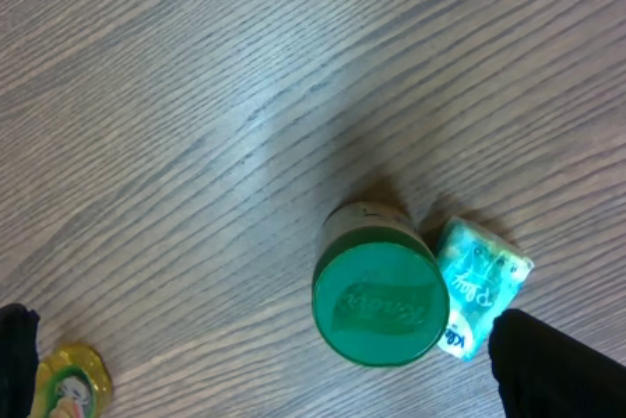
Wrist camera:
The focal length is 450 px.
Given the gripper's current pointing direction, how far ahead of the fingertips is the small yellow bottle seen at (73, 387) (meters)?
0.146 meters or so.
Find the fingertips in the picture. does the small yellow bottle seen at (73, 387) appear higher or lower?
The small yellow bottle seen at (73, 387) is lower in the picture.
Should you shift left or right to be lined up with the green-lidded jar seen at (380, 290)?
right
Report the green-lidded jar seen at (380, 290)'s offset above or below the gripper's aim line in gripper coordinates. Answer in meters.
In the gripper frame, the vertical correction needed to align with the green-lidded jar seen at (380, 290) is 0.072 meters down.
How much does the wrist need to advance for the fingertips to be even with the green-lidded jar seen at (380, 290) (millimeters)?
I'd say 99 millimeters.
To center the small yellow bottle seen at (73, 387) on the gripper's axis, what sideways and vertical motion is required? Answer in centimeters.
In the gripper frame, pointing the fingers straight at the small yellow bottle seen at (73, 387) calls for a shift of 14.1 centimeters left and 19.8 centimeters down.
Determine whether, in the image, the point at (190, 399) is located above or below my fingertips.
In the image, the point at (190, 399) is below the fingertips.
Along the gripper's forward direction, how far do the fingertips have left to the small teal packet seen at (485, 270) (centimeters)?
The small teal packet seen at (485, 270) is 14.3 centimeters ahead.
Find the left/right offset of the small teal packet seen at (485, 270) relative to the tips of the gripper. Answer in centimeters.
It comes to 12.2 centimeters right.
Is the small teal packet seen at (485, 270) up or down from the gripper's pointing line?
To aim directly at the small teal packet seen at (485, 270), the end effector must shift, in its own frame, down.
